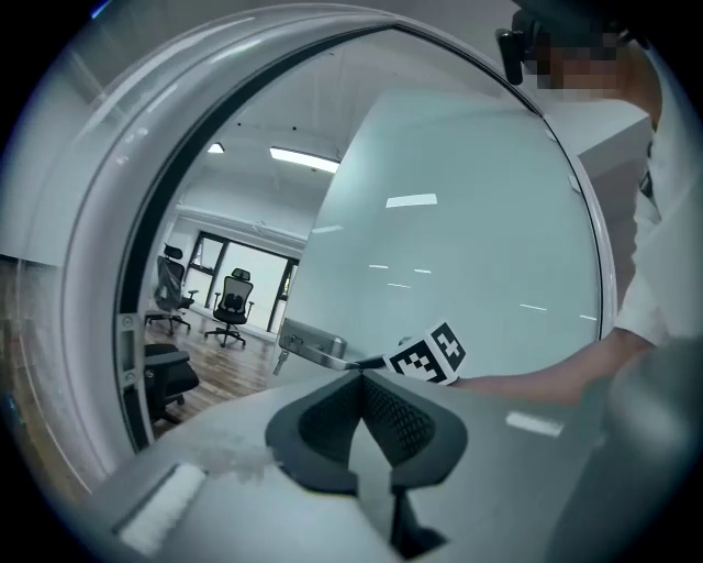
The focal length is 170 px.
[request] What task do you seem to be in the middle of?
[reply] A glass door seems to be being opened or closed by its handle.
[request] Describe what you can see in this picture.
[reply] A fisheye view shows dark gripper fingers in front of a partly open frosted glass door, with a person's arm on the right and black office chairs on a wooden floor in the room beyond.
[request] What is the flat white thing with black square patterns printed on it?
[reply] A fiducial marker tag
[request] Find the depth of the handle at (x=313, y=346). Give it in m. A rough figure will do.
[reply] 0.3 m.
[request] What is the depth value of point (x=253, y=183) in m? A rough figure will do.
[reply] 2.9 m.
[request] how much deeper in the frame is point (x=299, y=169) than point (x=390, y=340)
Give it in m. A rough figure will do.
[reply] 2.3 m.
